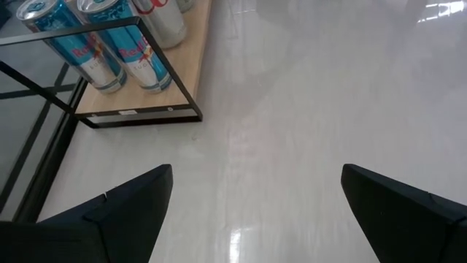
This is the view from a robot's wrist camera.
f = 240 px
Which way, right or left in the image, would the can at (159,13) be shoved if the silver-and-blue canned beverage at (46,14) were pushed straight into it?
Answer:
Right
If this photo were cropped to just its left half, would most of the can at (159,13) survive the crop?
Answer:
Yes
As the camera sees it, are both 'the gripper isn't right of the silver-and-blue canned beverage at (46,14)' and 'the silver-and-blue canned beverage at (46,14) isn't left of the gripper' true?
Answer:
No
